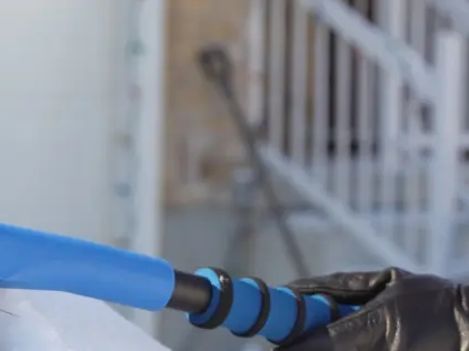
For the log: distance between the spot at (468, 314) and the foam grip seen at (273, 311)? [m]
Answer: My estimate is 0.19m.
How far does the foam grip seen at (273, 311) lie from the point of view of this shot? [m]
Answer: Its depth is about 1.22m.
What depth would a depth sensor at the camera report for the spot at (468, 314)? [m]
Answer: I'd say 1.31m.
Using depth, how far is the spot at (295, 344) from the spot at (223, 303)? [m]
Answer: That's roughly 0.12m.
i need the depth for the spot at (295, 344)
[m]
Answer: About 1.25m.
